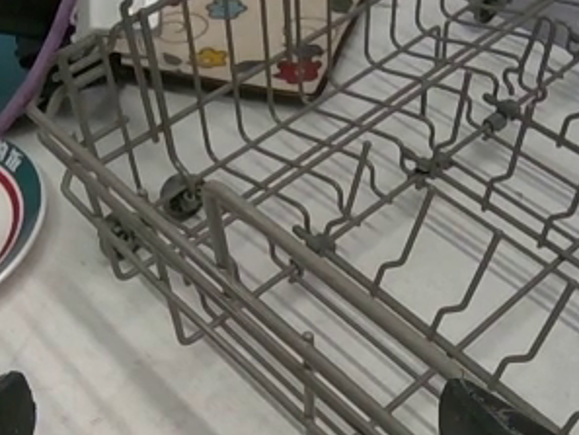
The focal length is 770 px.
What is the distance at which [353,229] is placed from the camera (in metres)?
0.521

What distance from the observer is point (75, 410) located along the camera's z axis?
0.442 meters

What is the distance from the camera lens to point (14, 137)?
0.611m

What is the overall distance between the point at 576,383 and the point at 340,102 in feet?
0.976

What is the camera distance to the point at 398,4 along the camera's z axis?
730mm

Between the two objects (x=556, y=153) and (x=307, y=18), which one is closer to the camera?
(x=556, y=153)

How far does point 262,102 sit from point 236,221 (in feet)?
0.456

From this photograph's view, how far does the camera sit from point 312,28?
0.695 m

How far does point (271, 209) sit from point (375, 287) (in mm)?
101

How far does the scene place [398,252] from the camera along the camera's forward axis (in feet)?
1.668

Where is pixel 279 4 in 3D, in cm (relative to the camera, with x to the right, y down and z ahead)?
(-1.0, -19.2, 72.6)

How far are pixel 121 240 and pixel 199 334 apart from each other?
8.4cm

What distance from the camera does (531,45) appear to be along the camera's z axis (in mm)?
605

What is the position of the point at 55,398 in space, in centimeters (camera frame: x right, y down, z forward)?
(-14.2, 10.9, 44.8)

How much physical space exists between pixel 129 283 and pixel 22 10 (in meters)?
0.185

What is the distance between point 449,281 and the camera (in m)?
0.491

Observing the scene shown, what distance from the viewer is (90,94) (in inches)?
25.65

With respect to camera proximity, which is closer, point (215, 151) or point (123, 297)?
point (123, 297)

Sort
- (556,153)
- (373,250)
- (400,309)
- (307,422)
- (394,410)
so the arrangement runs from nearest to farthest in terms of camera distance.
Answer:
(307,422), (394,410), (400,309), (373,250), (556,153)

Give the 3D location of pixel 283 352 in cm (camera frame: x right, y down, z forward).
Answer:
(-0.2, 5.5, 30.7)

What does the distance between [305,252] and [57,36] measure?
31.5 cm

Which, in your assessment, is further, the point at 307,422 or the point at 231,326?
the point at 231,326

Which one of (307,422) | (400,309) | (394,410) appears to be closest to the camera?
(307,422)
